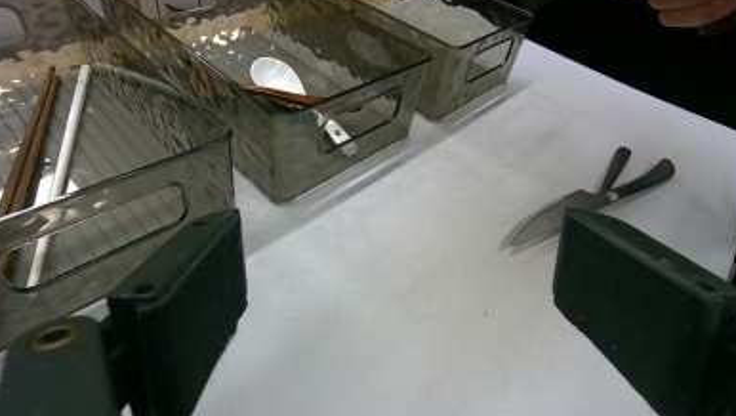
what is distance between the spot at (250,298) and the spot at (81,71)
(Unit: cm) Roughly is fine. 28 centimeters
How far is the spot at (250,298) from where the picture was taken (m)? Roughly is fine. 0.24 meters
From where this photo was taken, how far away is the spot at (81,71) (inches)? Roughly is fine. 14 inches
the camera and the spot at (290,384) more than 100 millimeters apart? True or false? true
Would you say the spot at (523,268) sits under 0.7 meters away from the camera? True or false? true
